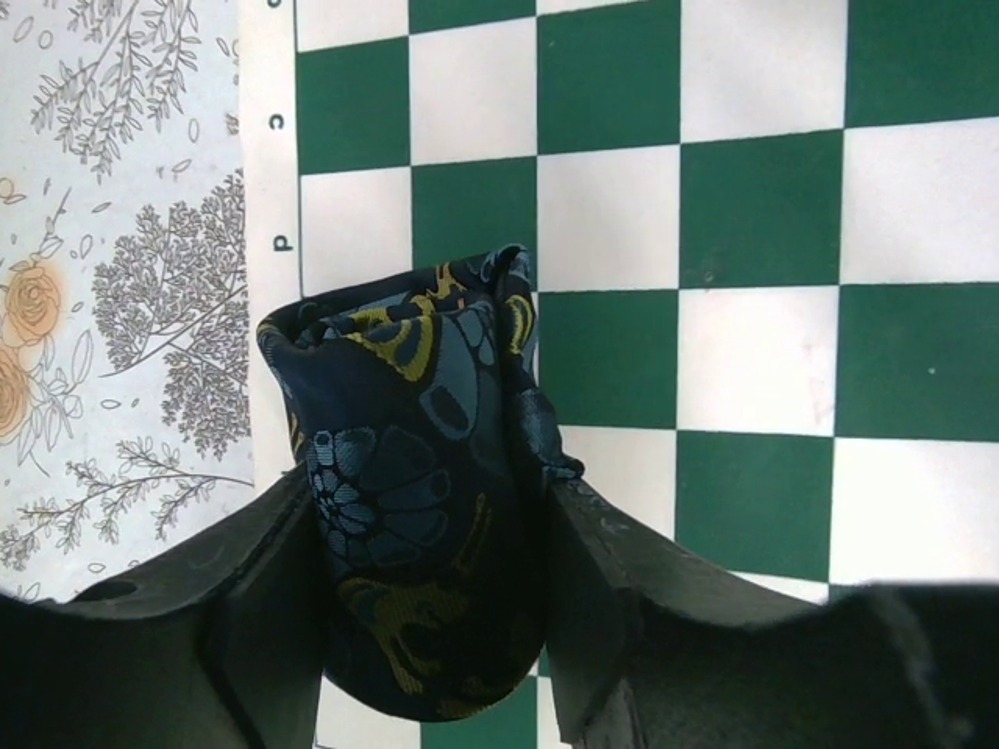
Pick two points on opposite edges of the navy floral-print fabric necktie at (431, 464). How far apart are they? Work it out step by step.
Actual size ~ 8.2 cm
Edges: (394, 276), (481, 709)
Apparent size = sqrt((481 - 394)**2 + (709 - 276)**2) = 442 px
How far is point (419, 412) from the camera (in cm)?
10.9
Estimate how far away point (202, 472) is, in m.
0.23
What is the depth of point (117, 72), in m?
0.23
